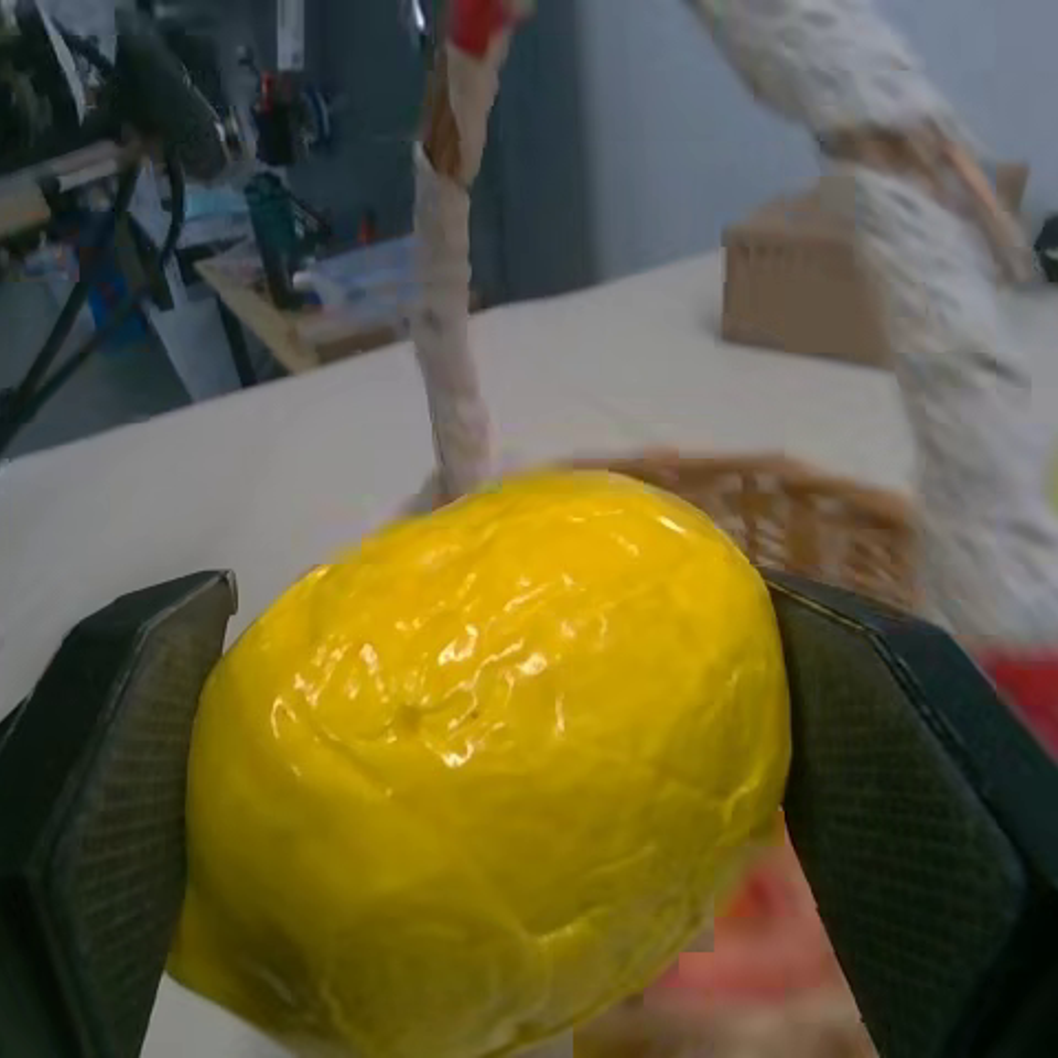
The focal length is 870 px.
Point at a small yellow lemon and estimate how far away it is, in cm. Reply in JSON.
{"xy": [492, 748], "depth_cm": 6.9}
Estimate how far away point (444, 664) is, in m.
0.074
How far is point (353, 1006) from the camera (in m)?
0.071
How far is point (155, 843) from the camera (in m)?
0.070
